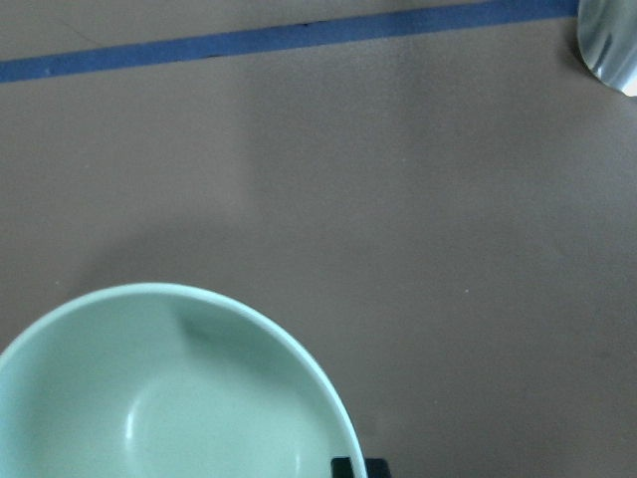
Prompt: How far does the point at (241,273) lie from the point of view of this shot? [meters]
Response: 0.19 meters

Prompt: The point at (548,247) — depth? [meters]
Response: 0.18 meters

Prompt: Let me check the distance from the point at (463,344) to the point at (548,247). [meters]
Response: 0.05 meters

